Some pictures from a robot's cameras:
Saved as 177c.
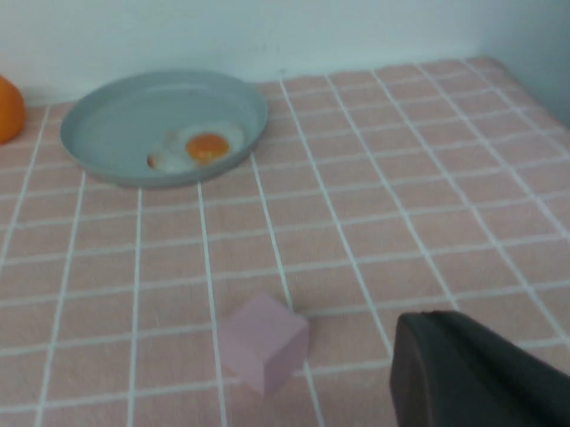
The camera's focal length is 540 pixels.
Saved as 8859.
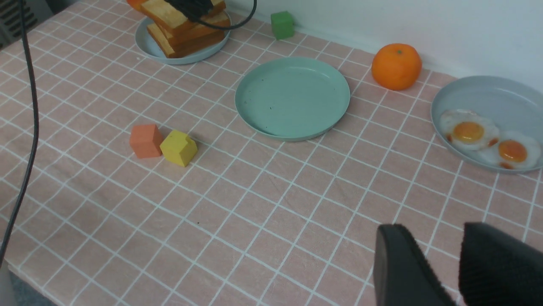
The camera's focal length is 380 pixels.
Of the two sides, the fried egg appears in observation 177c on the left.
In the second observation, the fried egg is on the right.
